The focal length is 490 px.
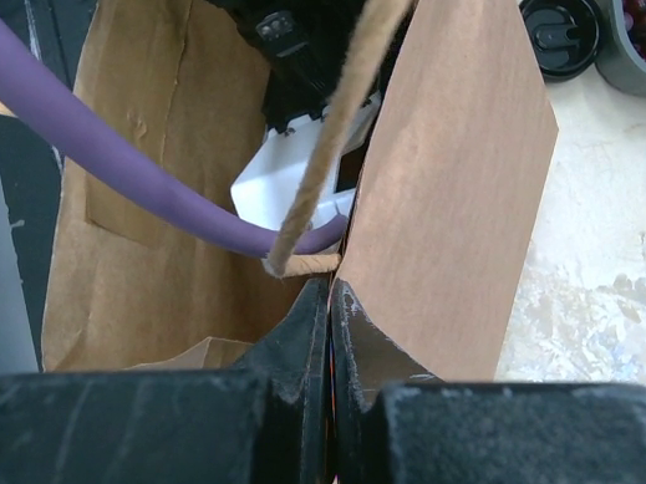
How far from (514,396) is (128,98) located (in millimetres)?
231

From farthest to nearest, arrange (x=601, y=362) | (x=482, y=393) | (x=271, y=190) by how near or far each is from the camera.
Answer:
(x=601, y=362), (x=271, y=190), (x=482, y=393)

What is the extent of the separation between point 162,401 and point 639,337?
1.753ft

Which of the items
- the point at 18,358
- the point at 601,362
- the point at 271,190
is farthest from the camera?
the point at 601,362

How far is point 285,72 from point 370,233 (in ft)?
0.338

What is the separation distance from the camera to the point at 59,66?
43.6 centimetres

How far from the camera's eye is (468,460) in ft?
0.099

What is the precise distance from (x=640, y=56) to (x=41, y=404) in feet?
1.878

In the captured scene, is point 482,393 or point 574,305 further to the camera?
point 574,305

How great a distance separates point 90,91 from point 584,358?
456 mm

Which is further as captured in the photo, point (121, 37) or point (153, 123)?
point (153, 123)

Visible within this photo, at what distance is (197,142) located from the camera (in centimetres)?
26.1

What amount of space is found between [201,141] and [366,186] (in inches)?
5.49

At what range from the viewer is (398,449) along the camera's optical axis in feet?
0.105

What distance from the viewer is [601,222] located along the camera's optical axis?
46.8cm

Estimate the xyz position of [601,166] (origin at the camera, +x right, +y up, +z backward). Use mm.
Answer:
(277, 75, -475)

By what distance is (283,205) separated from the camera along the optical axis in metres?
0.196

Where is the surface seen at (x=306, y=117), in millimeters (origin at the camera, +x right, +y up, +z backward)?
(-8, 59, -230)

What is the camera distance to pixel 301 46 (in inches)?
8.13

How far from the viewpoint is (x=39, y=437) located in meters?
0.032

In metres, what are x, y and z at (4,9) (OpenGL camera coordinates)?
(-0.285, 0.208, -0.435)

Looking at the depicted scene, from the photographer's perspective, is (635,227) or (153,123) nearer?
(153,123)

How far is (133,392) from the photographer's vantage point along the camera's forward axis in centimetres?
3.4
